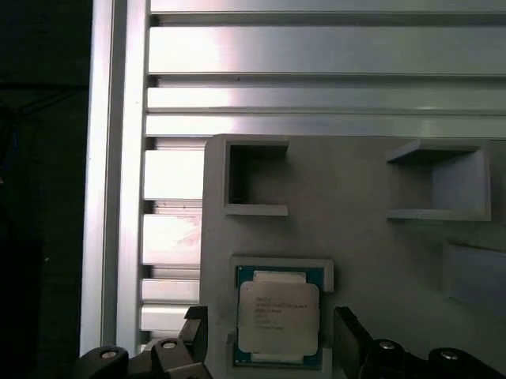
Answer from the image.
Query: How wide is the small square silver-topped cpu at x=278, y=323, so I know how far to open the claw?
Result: 4.3 cm.
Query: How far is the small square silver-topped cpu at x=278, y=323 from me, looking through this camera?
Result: 16.6 cm.
